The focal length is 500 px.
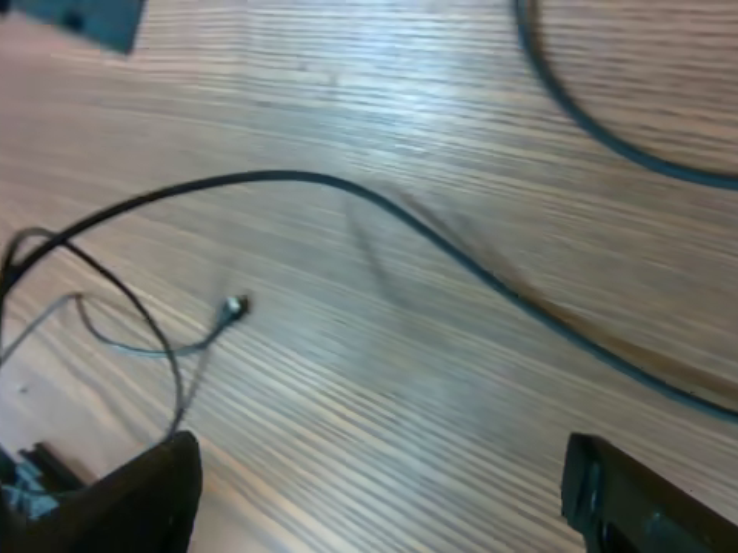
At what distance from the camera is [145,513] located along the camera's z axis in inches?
2.97

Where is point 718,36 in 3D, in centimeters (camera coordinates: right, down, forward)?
(10.2, -7.0, 13.9)

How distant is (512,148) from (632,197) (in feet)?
0.147

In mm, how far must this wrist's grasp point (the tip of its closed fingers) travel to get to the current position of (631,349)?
114

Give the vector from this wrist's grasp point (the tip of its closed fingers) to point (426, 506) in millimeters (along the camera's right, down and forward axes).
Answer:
(24, 74, 139)

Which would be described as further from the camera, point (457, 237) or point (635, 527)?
point (457, 237)

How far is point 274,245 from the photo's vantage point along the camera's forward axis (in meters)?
0.260

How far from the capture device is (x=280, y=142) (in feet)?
0.804

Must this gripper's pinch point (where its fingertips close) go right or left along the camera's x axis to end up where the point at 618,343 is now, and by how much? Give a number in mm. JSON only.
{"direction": "right", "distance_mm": 84}

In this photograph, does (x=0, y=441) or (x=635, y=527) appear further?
(x=0, y=441)

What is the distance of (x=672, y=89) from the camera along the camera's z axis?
0.485ft

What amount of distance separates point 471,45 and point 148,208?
22.8 cm

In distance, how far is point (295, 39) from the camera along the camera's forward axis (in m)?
0.228

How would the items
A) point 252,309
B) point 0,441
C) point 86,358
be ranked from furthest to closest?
1. point 0,441
2. point 86,358
3. point 252,309

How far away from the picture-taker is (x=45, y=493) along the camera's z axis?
1.484 ft

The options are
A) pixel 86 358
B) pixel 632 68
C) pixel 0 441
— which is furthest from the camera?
pixel 0 441

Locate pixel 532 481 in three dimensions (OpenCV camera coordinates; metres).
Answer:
(0.067, 0.083, 0.199)

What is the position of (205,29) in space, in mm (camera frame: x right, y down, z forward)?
(-85, -129, 262)

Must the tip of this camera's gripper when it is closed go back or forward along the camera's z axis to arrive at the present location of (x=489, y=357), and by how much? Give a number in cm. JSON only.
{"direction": "forward", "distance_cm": 10.6}

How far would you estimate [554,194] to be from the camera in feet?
0.571

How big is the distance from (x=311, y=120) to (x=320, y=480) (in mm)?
188

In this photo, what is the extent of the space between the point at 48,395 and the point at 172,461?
471 mm

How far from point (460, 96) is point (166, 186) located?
0.195 metres

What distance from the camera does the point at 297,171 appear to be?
9.51 inches

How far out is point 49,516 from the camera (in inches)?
2.51

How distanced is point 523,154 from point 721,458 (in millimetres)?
122

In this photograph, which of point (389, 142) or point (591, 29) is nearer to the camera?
point (591, 29)
